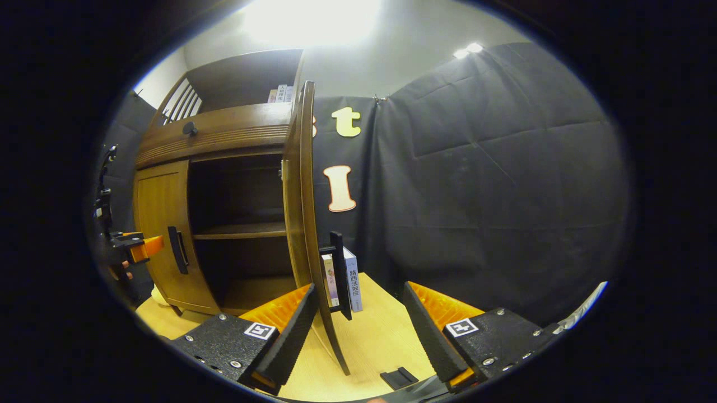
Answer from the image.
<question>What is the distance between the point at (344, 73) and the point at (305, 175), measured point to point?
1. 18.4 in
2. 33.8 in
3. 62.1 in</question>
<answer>3. 62.1 in</answer>
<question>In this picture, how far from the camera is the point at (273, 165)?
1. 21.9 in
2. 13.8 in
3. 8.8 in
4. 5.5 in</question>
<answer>1. 21.9 in</answer>
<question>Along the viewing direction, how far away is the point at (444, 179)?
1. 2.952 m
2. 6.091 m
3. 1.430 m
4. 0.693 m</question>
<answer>4. 0.693 m</answer>
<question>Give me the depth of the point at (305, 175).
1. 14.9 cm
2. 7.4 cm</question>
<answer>1. 14.9 cm</answer>
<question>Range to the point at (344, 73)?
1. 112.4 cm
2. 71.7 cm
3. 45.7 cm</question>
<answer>1. 112.4 cm</answer>
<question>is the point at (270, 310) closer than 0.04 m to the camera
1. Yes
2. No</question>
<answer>2. No</answer>
